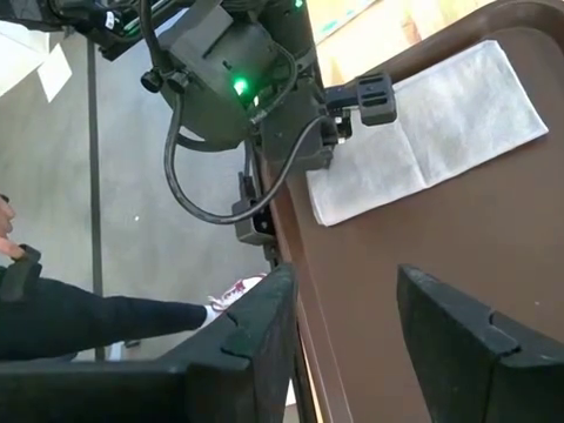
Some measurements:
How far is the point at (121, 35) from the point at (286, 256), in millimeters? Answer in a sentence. The segment joining the point at (121, 35) and the point at (286, 256) has a length of 554mm.
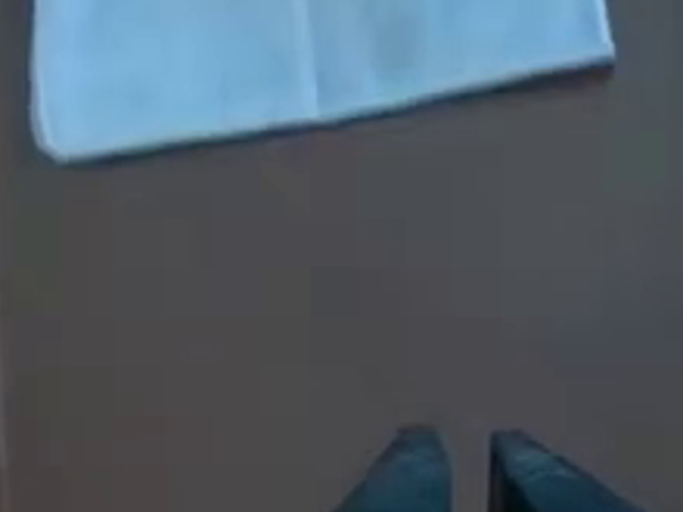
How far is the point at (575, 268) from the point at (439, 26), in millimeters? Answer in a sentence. The segment joining the point at (575, 268) and the point at (439, 26) has a length of 111mm.
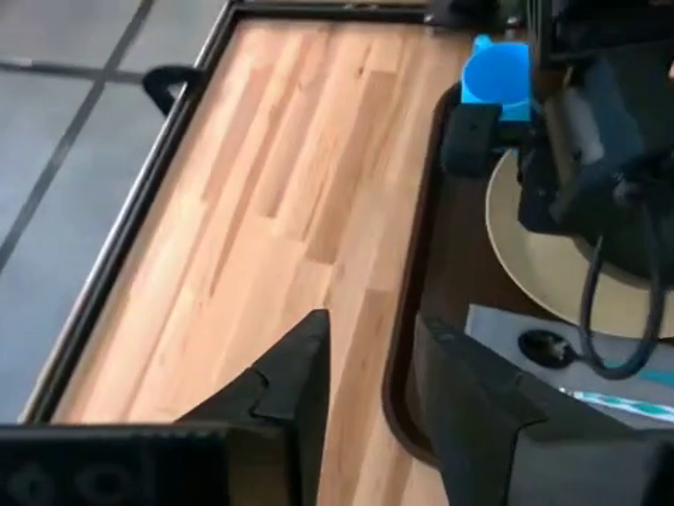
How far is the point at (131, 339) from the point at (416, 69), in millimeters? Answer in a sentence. The segment joining the point at (131, 339) and the point at (416, 69) has a length of 507mm.
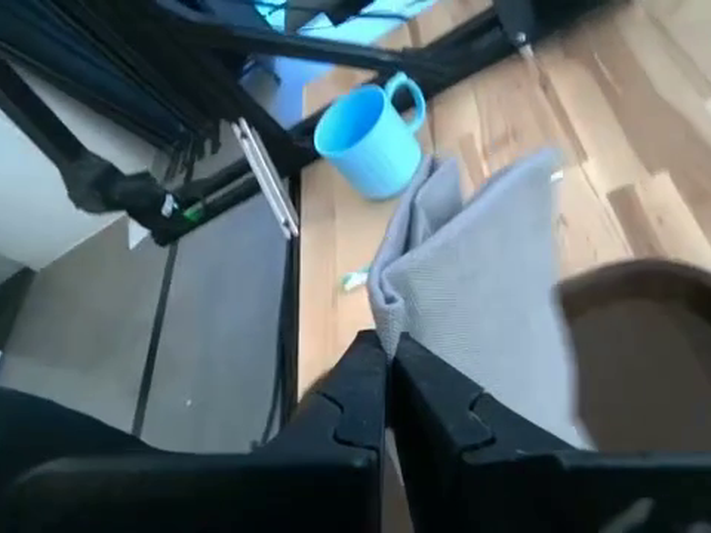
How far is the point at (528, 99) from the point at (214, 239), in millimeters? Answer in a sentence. The segment joining the point at (528, 99) and the point at (214, 239) has a length of 2102mm.
